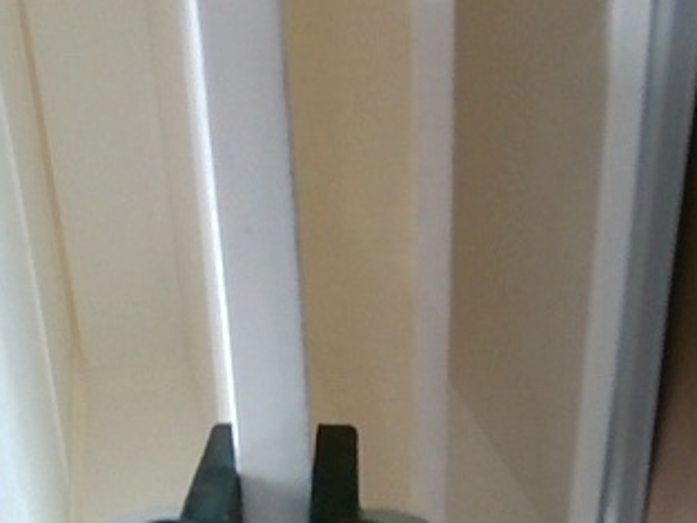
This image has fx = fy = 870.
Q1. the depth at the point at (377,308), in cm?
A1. 26.9 centimetres.

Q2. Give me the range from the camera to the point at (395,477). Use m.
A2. 0.287 metres or so.

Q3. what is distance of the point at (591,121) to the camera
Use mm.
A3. 283 millimetres or so.

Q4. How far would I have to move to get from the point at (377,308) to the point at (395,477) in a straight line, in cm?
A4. Just about 5.9 centimetres.

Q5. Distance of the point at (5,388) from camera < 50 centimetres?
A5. Yes

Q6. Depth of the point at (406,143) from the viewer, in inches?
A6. About 9.4 inches from the camera.

